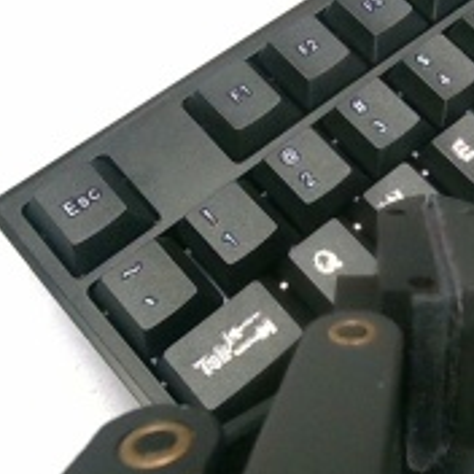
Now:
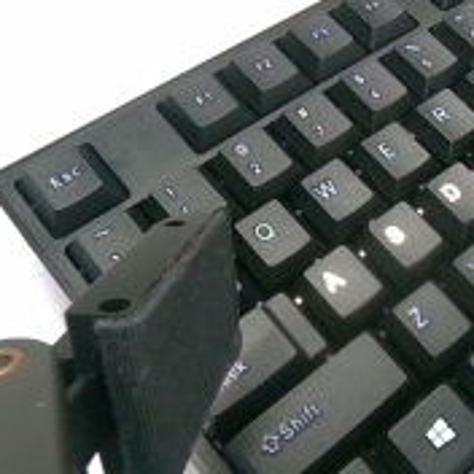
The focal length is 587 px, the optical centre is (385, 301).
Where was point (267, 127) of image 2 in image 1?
[317, 126]
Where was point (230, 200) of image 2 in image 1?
[280, 222]
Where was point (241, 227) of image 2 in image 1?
[298, 256]
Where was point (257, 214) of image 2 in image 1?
[314, 237]
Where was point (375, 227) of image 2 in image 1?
hidden
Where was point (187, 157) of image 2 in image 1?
[224, 168]
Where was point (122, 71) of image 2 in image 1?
[136, 56]
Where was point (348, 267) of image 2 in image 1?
hidden
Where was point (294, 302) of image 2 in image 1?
hidden
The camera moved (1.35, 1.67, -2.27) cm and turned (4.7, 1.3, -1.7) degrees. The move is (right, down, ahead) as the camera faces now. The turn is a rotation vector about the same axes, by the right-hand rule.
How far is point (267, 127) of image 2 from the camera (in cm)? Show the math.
In image 1: (317, 126)
Lens distortion: small
Without the rotation = (317, 126) rotated by (-4.7, -1.3, 1.7) degrees = (309, 175)
Disparity in y = 175 − 127 = 48 px
Pixels from centre = 175 − 301 = -126 px
Depth = (focal length × move down − pixels from centre × move ahead) / disparity = (587 × 1.67 − (-126) × (-2.27)) / 48 = (980.29 − 286.02) / 48 = 694.27 / 48 = 14.5 cm
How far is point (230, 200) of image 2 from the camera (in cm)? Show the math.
In image 1: (280, 222)
Lens distortion: small
Without the rotation = (280, 222) rotated by (-4.7, -1.3, 1.7) degrees = (269, 267)
Disparity in y = 267 − 200 = 67 px
Pixels from centre = 267 − 301 = -34 px
Depth = (focal length × move down − pixels from centre × move ahead) / disparity = (587 × 1.67 − (-34) × (-2.27)) / 67 = (980.29 − 77.18) / 67 = 903.11 / 67 = 13.5 cm
